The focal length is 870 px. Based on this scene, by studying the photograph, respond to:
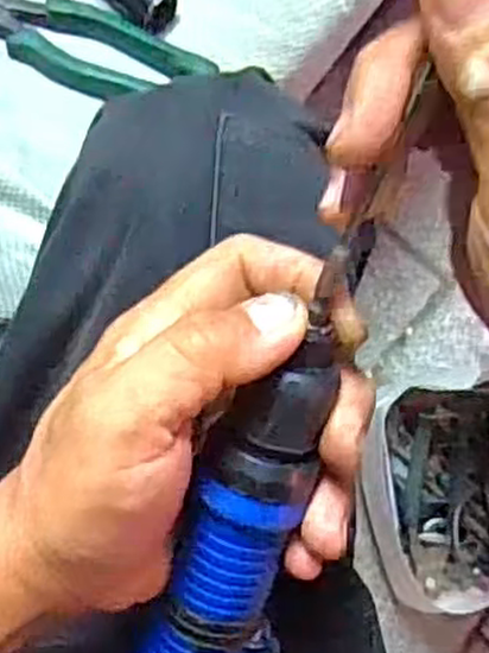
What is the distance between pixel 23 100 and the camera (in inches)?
20.68

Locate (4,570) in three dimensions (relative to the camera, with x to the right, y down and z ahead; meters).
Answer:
(-0.078, 0.079, 0.267)

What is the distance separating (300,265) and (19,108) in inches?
11.96

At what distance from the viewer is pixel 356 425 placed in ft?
0.940

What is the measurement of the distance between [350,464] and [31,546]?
10.7 cm

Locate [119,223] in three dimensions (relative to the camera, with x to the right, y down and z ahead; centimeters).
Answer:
(-5.3, -4.2, 36.5)

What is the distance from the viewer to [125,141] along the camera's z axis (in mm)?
375

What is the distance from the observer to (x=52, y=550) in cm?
26.4

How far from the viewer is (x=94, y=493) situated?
0.253 metres

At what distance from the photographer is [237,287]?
28.7 centimetres

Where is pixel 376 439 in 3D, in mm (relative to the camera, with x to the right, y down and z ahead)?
(130, 115, 885)

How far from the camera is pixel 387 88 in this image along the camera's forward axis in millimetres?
240

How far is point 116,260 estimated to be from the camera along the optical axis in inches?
14.34

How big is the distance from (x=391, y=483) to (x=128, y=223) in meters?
0.594

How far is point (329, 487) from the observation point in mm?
299
